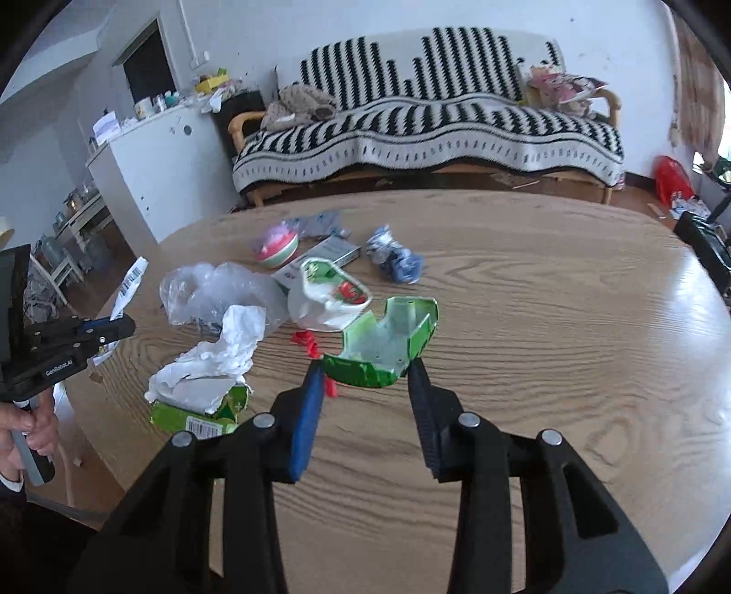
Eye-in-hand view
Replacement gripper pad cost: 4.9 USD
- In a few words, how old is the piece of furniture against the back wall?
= Can't tell from a photo.
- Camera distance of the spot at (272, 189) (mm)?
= 1154
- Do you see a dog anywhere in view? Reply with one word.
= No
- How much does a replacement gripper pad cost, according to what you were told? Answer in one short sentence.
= A replacement gripper pad costs 4.9 USD.
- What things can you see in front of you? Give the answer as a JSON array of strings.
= ["wooden table", "sofa with a black and white striped cover", "white cabinet", "green and white open container", "green box", "crumpled white material", "clear plastic bag", "red curly ribbon", "red bag", "hand holding a black device", "black gripper jaws"]
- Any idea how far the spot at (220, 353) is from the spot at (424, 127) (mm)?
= 935
